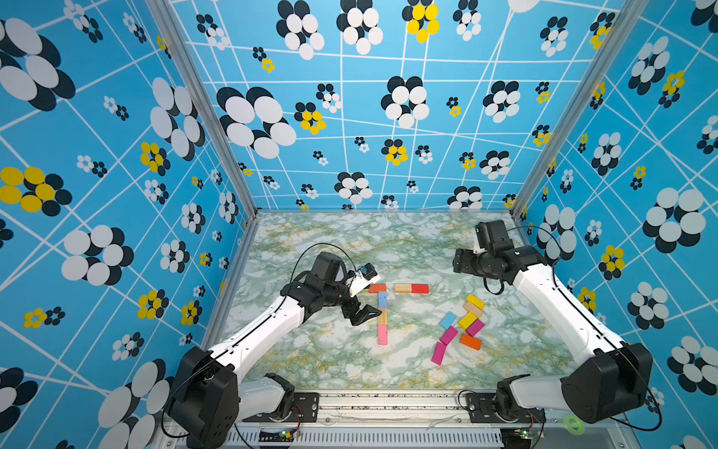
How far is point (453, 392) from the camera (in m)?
0.794
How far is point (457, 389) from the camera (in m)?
0.785
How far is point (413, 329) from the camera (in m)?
0.900
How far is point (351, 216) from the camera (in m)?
1.215
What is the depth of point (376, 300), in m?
0.955
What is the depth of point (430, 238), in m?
1.129
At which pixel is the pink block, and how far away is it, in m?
(382, 330), 0.885 m
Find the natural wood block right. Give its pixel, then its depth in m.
(475, 310), 0.920 m
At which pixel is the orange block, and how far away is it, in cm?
(465, 338), 87.9 cm
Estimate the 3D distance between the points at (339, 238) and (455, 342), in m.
0.574
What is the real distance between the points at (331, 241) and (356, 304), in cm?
47.4
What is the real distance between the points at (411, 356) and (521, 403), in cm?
30.7
